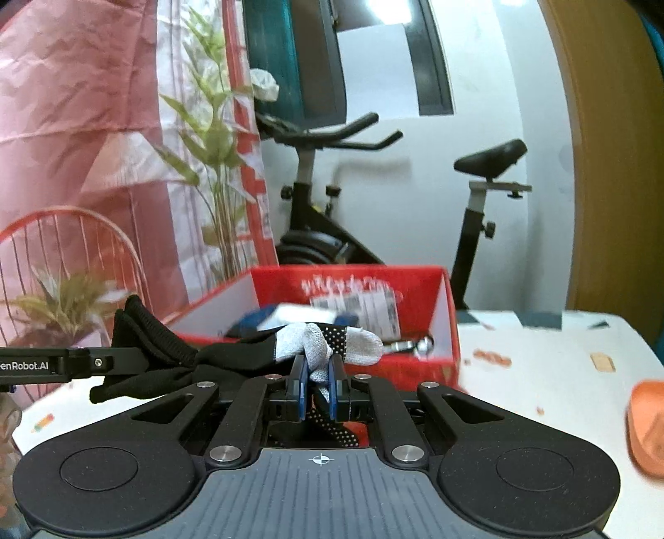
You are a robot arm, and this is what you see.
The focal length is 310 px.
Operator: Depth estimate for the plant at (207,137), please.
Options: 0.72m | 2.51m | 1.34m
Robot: 0.72m
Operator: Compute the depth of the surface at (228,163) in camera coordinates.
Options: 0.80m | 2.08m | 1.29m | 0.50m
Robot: 0.80m
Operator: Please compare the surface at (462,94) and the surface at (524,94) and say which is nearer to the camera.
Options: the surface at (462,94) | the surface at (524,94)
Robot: the surface at (524,94)
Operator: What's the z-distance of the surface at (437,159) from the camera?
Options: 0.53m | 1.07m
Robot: 1.07m
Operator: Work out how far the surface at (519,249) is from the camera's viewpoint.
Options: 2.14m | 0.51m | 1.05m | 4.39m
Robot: 1.05m
